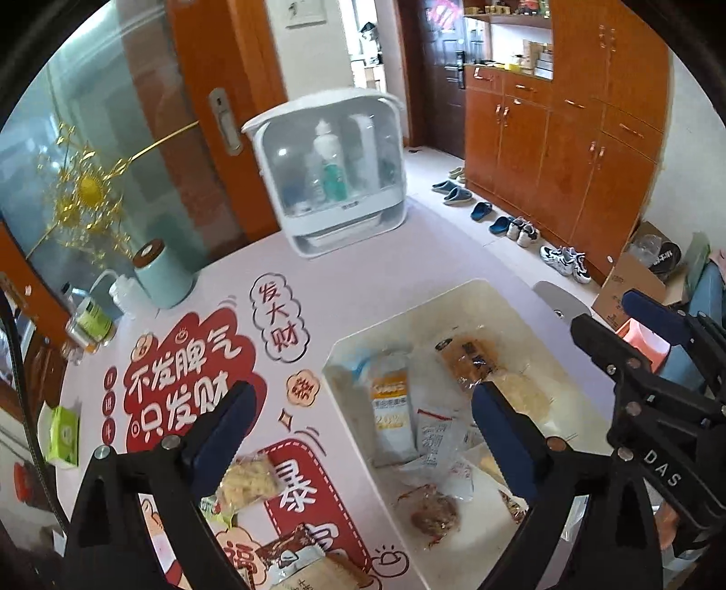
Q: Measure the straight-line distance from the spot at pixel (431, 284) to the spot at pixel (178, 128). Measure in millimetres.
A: The distance is about 603 mm.
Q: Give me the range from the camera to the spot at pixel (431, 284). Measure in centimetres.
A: The camera is 46.6 cm from the spot at pixel (431, 284).
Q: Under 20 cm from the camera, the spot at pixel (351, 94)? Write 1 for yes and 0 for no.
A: 0
